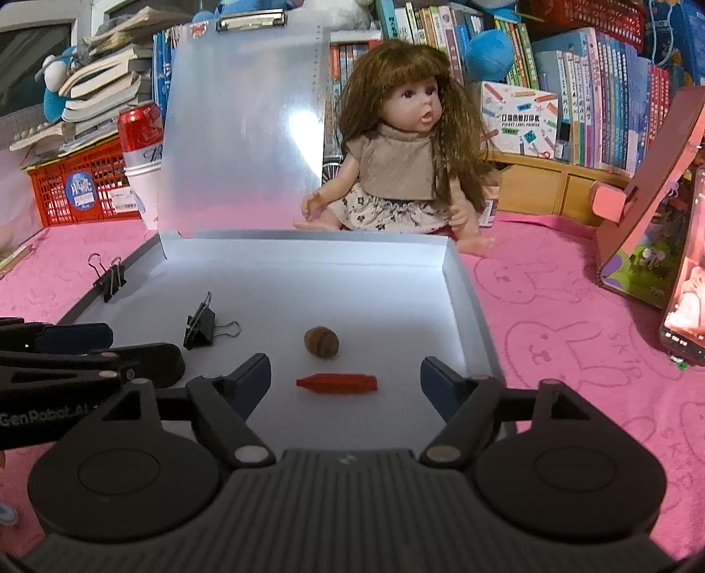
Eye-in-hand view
<question>If the brown nut seen at 322,341 were moved slightly leftward in the frame, would it get farther from the black binder clip in the image?</question>
<answer>no</answer>
<question>If a vertical line swept across the image from left to right, which would it hit last: the black binder clip or the brown nut seen at 322,341?</question>
<answer>the brown nut</answer>
